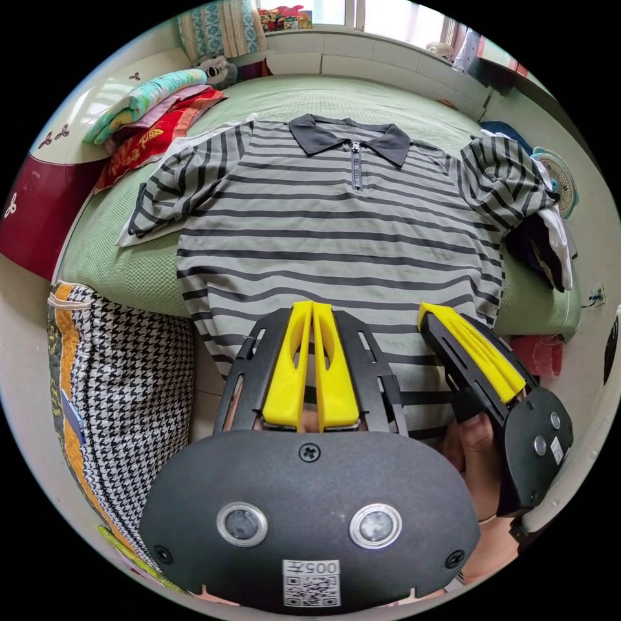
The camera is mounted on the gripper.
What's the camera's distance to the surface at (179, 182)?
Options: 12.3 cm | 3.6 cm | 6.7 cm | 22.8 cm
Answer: 22.8 cm
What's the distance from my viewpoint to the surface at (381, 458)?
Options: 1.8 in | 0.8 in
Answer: 1.8 in
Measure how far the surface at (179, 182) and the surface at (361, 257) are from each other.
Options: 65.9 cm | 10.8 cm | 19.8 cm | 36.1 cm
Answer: 36.1 cm
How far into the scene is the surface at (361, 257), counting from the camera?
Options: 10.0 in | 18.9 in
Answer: 10.0 in
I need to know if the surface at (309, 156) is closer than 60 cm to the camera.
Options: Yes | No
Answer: Yes
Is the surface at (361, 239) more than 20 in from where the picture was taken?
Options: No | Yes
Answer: No
